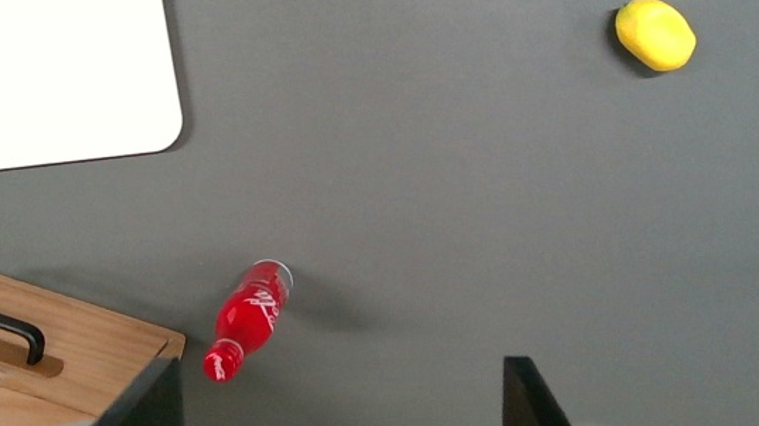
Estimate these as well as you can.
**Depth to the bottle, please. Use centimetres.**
49.6cm

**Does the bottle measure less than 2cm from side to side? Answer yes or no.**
no

